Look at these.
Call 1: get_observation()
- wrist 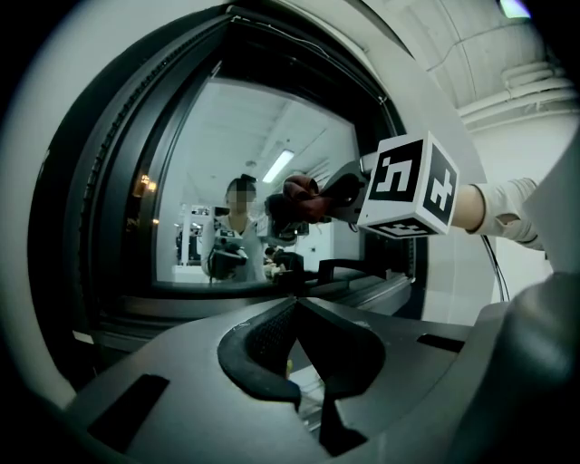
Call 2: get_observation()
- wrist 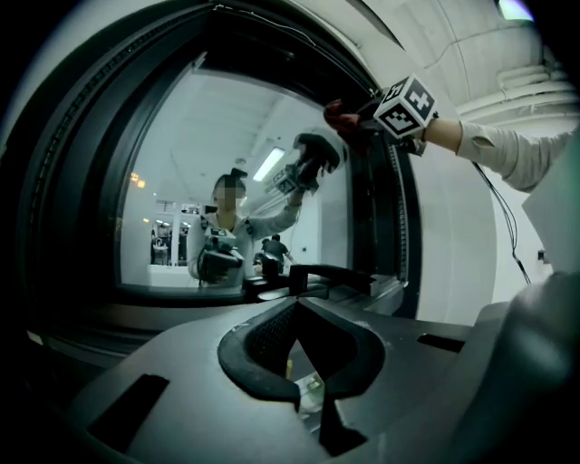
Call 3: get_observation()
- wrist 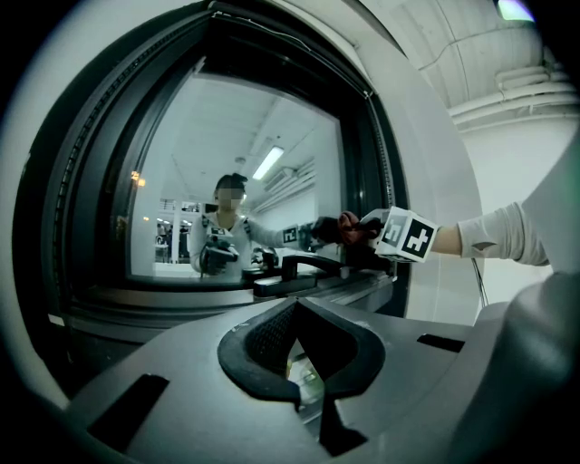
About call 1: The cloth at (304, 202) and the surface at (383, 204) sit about 5 inches from each other.
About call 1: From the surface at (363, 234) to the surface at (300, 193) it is 17 inches.
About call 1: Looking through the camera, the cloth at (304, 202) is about 8 inches away.
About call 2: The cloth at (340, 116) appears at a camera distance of 9 inches.
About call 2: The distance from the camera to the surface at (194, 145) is 76 inches.
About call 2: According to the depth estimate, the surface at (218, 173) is 116 inches from the camera.
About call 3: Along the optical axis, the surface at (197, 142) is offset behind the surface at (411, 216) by 69 inches.
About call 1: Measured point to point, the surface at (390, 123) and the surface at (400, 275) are 22 inches apart.
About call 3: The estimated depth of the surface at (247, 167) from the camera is 104 inches.
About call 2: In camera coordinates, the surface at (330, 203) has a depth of 25 inches.
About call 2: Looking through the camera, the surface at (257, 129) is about 69 inches away.
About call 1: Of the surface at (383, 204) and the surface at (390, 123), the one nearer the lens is the surface at (383, 204).
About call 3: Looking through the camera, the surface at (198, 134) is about 68 inches away.
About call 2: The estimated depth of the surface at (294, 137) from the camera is 76 inches.
